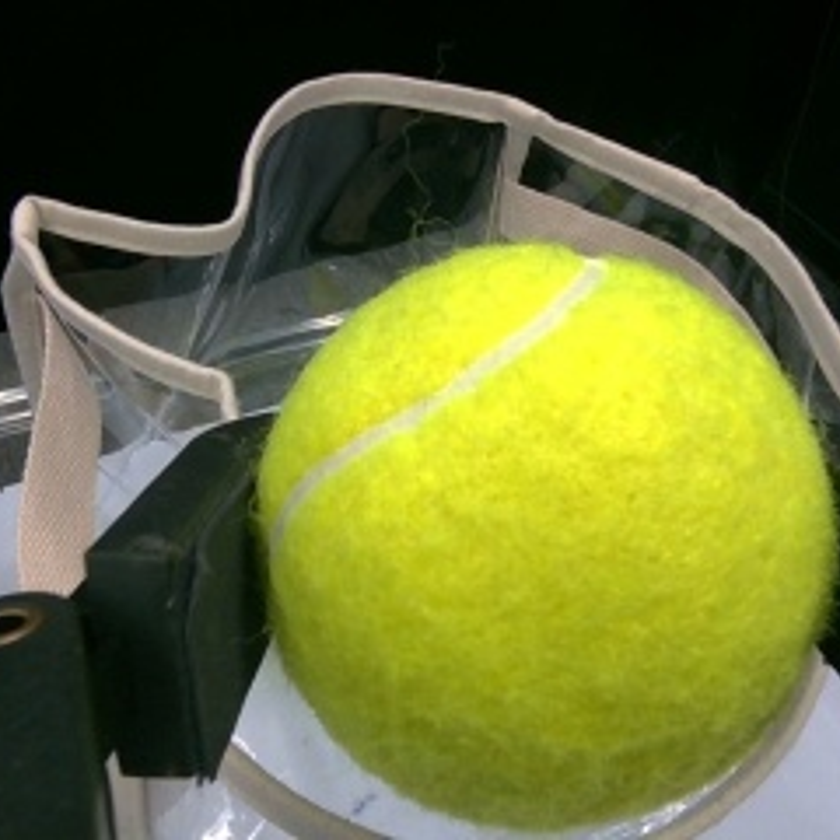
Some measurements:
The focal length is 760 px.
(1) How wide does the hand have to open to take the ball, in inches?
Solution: 2.3in
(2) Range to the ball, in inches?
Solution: 2.6in
